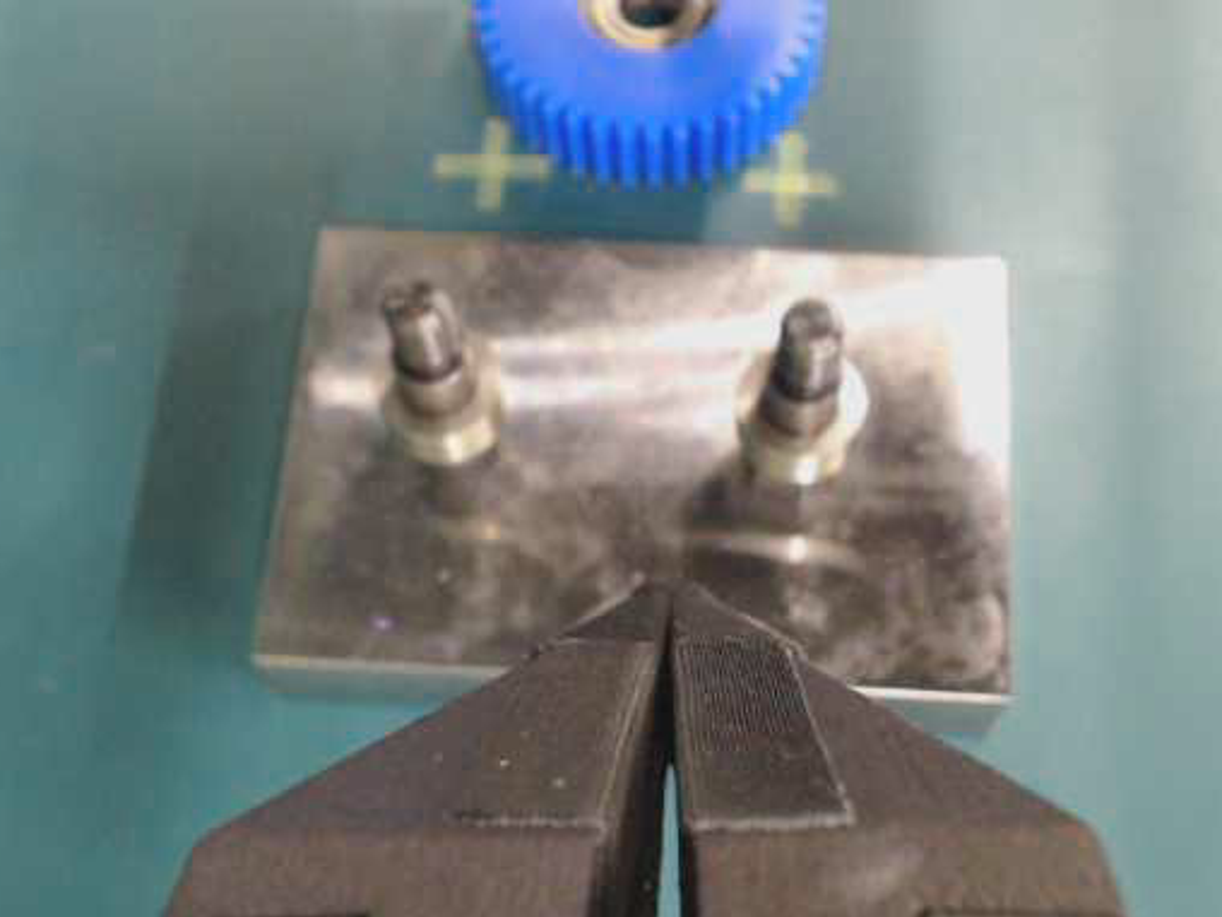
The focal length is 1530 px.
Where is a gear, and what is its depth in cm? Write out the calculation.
Location: (638, 90)
Endpoints: (491, 92), (811, 92)
Size in the image = 811 - 491 = 320 px
True size ≈ 7.3 cm
Depth = focal length · true size / size in the image = 1530 · 7.3 / 320 = 34.9 cm
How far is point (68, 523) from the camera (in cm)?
32.2
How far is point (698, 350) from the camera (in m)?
0.316
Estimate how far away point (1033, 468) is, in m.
0.328
